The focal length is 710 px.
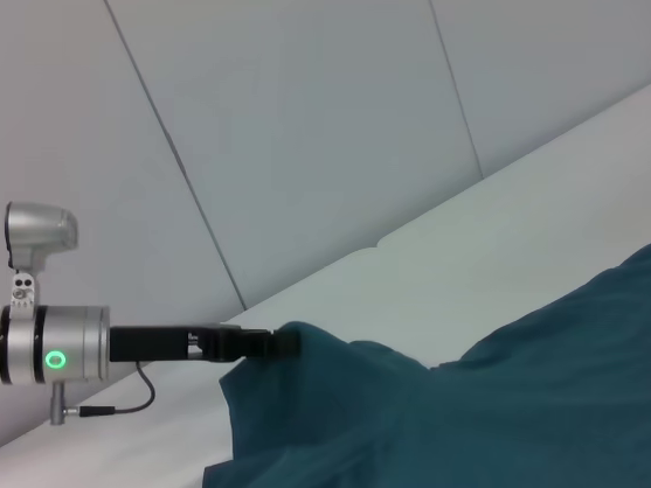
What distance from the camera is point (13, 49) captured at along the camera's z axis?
727 mm

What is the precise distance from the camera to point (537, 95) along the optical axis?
39.96 inches

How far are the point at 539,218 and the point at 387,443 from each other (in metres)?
0.394

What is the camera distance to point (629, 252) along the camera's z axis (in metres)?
0.618

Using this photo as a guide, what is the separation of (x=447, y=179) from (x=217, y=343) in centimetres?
52.8

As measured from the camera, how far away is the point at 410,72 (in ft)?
3.041

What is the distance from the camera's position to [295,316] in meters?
0.772

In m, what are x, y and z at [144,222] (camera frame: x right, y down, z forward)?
(-0.207, -0.025, 0.811)

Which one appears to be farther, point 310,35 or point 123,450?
point 310,35

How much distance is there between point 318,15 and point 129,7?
0.734ft

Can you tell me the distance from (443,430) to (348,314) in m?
0.274

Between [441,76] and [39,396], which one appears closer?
[39,396]

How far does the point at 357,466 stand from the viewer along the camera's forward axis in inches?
17.71

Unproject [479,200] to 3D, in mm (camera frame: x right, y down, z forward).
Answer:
(196, -56, 900)

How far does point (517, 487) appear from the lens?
396 mm

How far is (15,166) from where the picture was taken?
2.447 feet

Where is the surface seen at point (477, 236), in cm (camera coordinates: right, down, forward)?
(17.0, -0.8, 78.9)

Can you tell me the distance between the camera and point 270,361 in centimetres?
55.4

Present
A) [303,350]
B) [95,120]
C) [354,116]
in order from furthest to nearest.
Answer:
1. [354,116]
2. [95,120]
3. [303,350]

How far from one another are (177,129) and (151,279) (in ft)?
0.578

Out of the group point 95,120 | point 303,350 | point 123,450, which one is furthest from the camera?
point 95,120

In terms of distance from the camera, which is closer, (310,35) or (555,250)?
(555,250)

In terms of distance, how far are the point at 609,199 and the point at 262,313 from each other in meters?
0.400
